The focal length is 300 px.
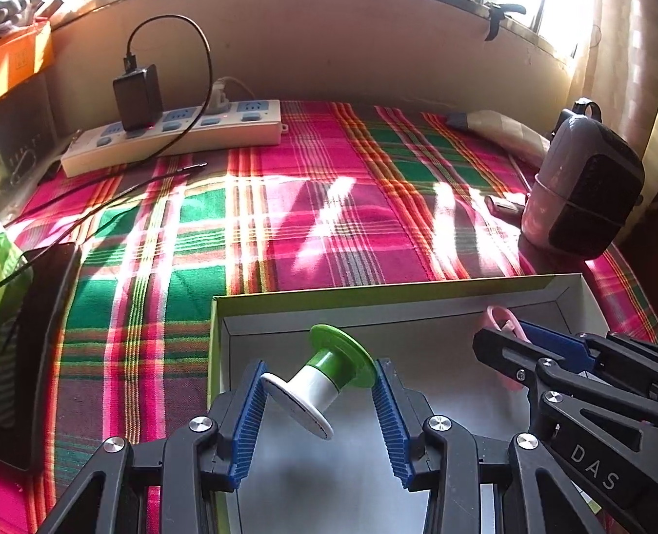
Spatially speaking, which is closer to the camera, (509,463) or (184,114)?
(509,463)

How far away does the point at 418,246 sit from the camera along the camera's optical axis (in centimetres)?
20.5

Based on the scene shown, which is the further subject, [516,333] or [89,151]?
[89,151]

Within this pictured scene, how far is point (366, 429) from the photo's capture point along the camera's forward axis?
0.400ft

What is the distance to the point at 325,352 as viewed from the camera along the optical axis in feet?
0.347

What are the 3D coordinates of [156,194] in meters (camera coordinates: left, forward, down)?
(0.141, 0.215, -0.062)

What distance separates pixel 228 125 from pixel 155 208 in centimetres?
10.9

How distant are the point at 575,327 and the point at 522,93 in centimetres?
48.1

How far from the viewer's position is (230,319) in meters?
0.132

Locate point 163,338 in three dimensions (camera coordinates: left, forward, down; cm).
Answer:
(8.8, 13.9, 3.7)

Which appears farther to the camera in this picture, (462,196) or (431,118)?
(431,118)

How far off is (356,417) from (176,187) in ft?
0.709

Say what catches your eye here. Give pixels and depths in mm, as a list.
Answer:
- plaid cloth [270,212]: 207 mm
- white box [417,295]: 142 mm

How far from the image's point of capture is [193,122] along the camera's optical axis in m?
0.239

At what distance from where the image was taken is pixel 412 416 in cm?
7.7

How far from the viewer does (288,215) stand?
0.683 feet

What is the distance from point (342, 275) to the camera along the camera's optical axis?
17.8cm

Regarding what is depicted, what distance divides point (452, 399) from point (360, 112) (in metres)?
0.356
